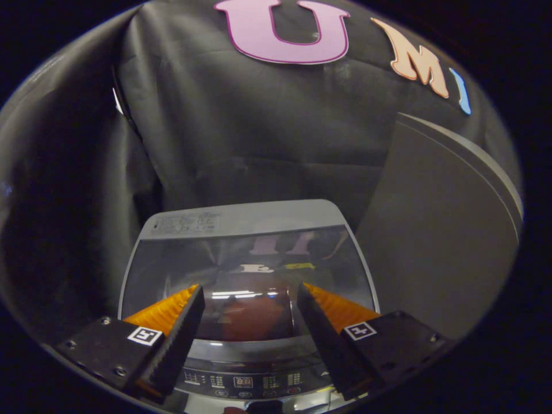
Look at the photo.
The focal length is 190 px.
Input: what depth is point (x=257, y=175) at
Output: Its depth is about 29.0 cm.
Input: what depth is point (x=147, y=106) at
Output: Its depth is about 18.4 cm.
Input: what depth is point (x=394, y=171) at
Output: Its depth is about 29.0 cm.
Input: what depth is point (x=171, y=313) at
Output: Its depth is about 8.5 cm.
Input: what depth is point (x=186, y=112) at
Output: Its depth is about 20.8 cm.
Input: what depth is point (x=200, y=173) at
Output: Its depth is about 27.4 cm.
